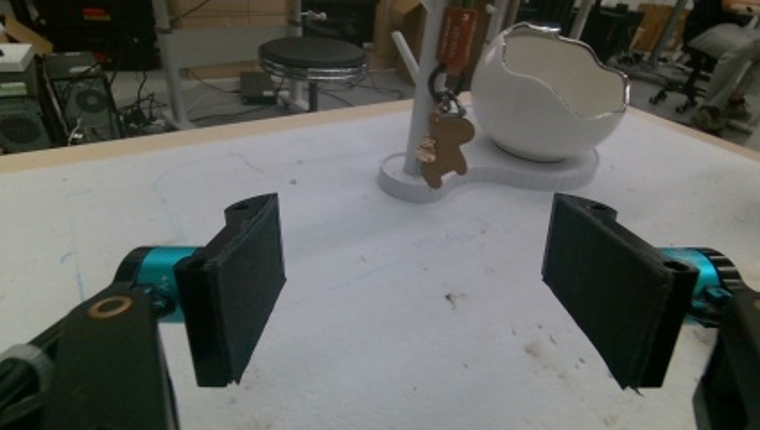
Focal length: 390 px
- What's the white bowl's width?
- 12.3 cm.
